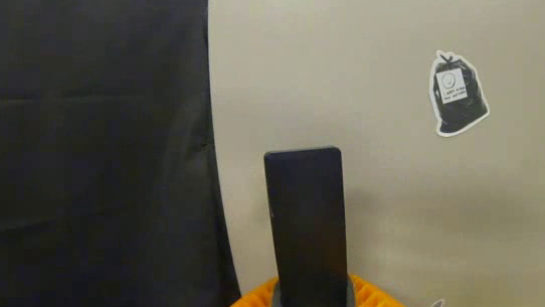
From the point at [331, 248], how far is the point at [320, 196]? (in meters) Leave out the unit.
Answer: 0.026
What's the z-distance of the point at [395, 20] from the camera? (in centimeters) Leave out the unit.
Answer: 14.3
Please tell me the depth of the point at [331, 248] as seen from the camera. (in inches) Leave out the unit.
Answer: 5.1
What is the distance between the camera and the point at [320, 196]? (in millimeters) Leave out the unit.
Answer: 126
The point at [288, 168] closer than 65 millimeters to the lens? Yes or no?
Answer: no
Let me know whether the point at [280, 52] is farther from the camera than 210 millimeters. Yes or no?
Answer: no
